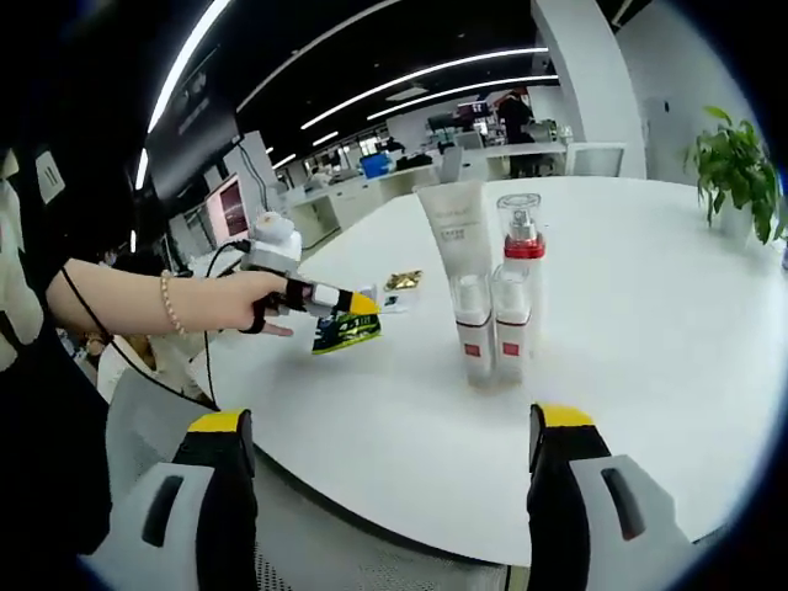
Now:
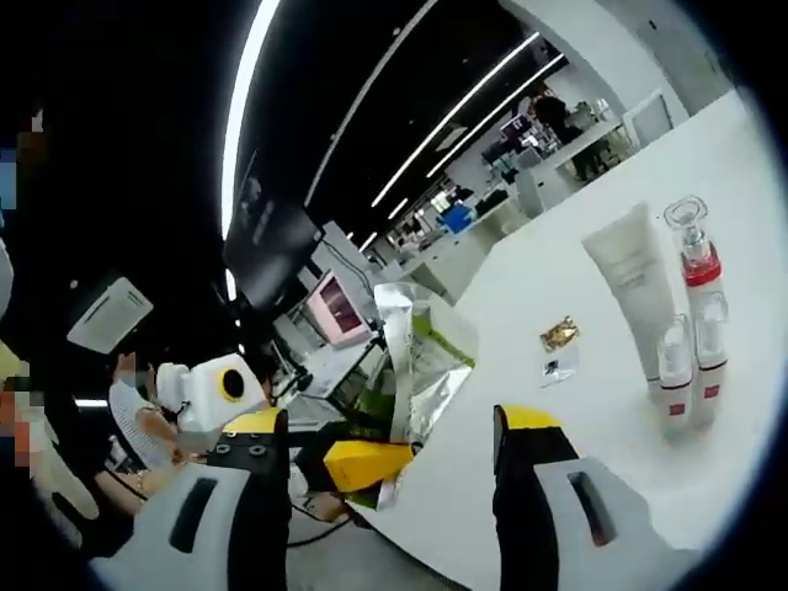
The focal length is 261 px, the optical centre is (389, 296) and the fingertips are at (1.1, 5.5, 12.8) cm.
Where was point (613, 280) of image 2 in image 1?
[437, 228]
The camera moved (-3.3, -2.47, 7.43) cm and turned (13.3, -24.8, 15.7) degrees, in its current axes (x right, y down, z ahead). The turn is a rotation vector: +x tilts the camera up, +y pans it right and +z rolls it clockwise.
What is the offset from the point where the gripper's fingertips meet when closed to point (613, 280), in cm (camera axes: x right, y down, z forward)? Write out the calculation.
In image 1: (437, 228)
Lens distortion: too large to triangulate
Depth by eye ≈ 13.5 cm
Right of the camera ≈ 16.0 cm
Down from the camera ≈ -1.2 cm
From the fingertips = (right, down, depth) - fingertips = (16.0, -1.2, 13.5) - (1.1, 5.5, 12.8) = (14.9, -6.7, 0.7) cm
Would the fingertips close on that exact spot? no
